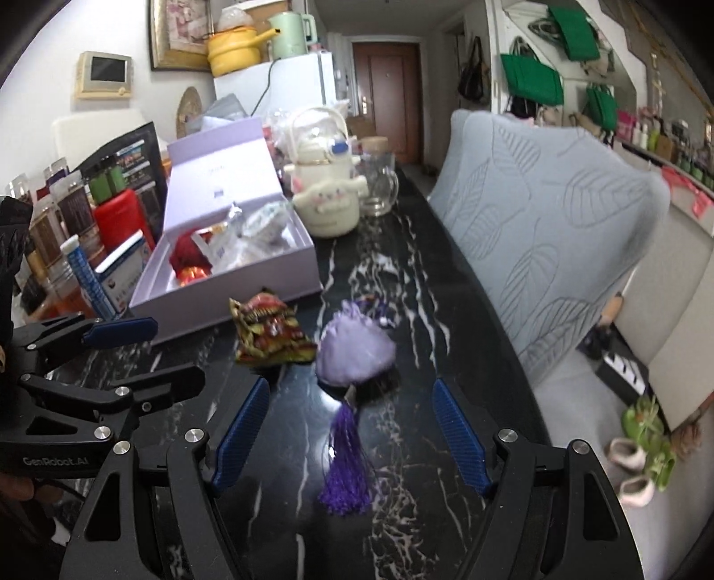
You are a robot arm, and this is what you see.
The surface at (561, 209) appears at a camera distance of 25.2 cm.
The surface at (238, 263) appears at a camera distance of 29.8 cm.
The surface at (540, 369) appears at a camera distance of 26.0 cm.
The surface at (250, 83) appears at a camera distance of 78.7 cm.
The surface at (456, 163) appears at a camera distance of 50.7 cm.
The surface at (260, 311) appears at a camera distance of 21.7 cm.
